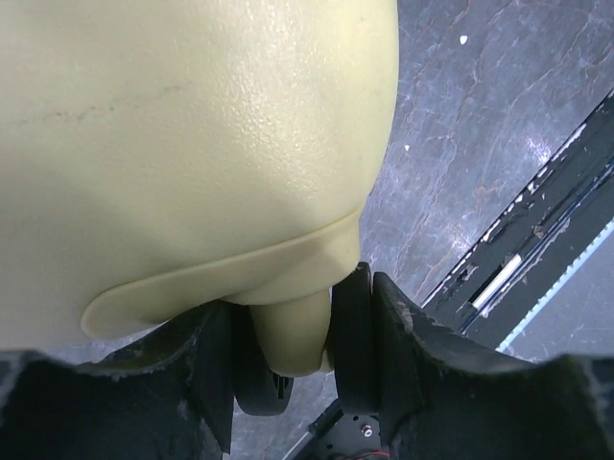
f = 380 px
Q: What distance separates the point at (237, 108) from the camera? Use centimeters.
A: about 7.6 centimeters
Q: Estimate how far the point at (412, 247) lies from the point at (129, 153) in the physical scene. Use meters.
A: about 0.307 meters
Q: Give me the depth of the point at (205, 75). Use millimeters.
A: about 72 millimeters
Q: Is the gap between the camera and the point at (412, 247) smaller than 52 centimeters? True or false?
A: true
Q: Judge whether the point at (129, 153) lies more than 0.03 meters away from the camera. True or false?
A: true
